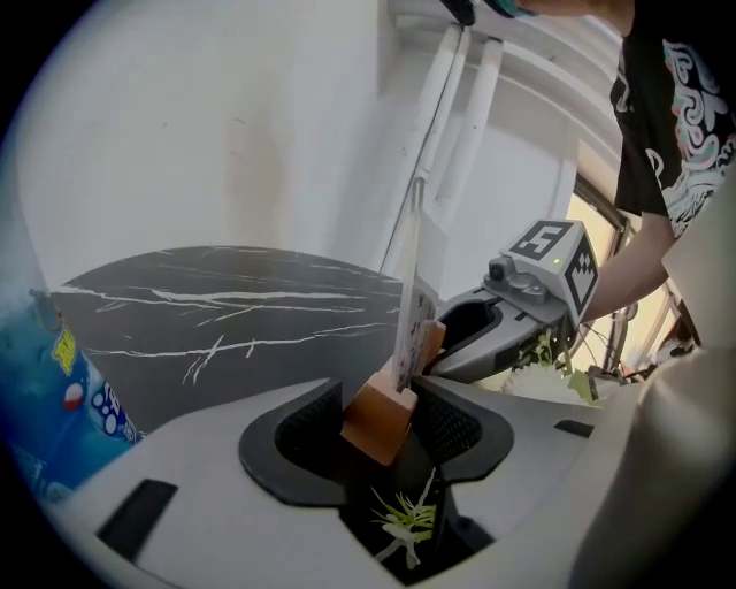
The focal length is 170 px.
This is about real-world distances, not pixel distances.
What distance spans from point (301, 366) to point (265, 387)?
0.034 metres

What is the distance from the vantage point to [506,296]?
145 millimetres

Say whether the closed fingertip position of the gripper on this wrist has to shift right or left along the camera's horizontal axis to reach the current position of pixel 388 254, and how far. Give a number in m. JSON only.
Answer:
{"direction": "right", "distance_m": 0.057}

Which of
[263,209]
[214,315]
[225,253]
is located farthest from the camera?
[263,209]

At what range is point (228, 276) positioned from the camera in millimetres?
213

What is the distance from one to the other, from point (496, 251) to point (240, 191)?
3.210 feet

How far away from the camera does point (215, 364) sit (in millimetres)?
101

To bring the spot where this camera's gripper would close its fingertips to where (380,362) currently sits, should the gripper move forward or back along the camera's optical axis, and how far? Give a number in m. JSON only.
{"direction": "forward", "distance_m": 0.057}

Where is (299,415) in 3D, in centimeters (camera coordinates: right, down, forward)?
(-2.9, 4.9, 5.8)

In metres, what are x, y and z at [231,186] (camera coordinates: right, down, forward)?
(-0.312, -0.240, 0.291)

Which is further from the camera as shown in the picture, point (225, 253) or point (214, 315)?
point (225, 253)

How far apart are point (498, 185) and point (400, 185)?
19.46 inches

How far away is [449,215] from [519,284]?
1.721 ft

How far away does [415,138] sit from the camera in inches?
19.18

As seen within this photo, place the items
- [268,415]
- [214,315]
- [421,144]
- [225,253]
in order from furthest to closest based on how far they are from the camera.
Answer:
[421,144]
[225,253]
[214,315]
[268,415]

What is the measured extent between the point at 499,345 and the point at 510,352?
1.1cm

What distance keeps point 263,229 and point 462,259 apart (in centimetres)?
79.9

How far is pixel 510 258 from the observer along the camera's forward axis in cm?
14.6

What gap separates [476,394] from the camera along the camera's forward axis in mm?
61

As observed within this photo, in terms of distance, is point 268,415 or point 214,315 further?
point 214,315

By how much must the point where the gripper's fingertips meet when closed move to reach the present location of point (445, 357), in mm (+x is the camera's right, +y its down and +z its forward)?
(50, -3, 16)

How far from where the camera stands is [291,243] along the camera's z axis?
0.568 m

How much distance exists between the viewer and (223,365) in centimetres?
10.4

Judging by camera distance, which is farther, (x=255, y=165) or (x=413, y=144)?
(x=413, y=144)

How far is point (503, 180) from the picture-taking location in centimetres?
60.2

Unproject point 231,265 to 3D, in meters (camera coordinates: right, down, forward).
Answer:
(-0.237, -0.049, 0.248)

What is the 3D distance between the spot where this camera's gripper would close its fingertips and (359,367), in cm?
4.9
